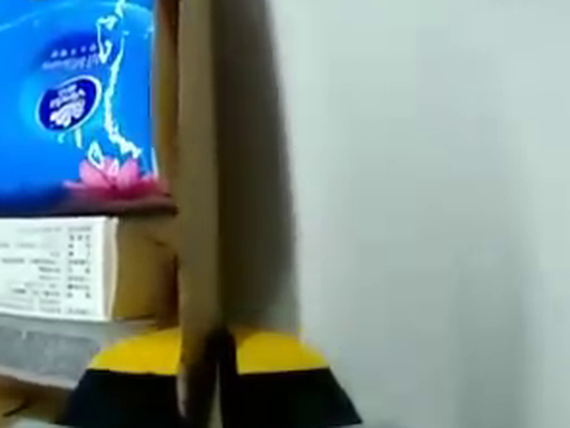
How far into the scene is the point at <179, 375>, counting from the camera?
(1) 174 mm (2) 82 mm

(2) 82 mm

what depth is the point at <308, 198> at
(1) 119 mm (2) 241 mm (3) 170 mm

(3) 170 mm

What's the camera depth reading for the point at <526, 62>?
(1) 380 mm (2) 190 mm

(2) 190 mm

